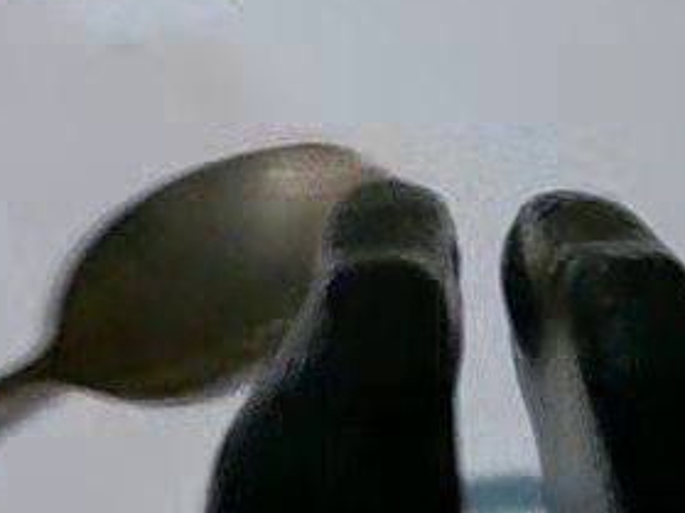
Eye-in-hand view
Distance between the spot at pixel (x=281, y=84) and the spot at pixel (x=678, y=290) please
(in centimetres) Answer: 14.5 centimetres.
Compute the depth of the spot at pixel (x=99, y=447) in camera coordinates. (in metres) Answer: 0.169 metres.
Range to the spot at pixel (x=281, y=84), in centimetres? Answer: 21.1 centimetres.
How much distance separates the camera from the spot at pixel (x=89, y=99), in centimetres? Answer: 21.1 centimetres.
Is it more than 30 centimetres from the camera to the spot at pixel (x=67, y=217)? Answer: No.
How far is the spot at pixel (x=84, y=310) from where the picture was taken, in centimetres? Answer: 17.4 centimetres.
